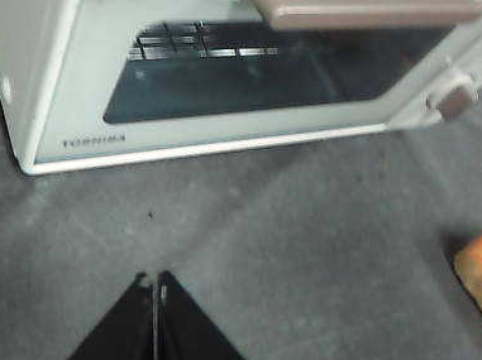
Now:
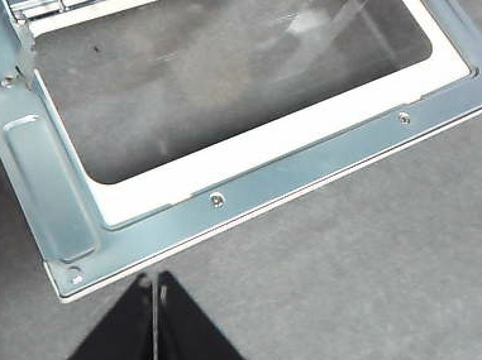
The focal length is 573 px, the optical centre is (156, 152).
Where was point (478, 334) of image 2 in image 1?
out of view
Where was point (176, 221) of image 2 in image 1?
out of view
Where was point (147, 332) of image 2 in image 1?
on the gripper
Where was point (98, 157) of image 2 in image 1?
hidden
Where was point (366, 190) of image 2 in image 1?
out of view
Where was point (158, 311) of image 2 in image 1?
on the gripper
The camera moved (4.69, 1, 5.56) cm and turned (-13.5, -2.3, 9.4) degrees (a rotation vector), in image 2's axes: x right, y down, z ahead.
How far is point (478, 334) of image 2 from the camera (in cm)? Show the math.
In image 1: out of view, so can't triangulate
Depth ≈ 32.0 cm
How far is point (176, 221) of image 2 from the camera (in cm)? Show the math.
In image 1: out of view, so can't triangulate
Depth ≈ 26.4 cm
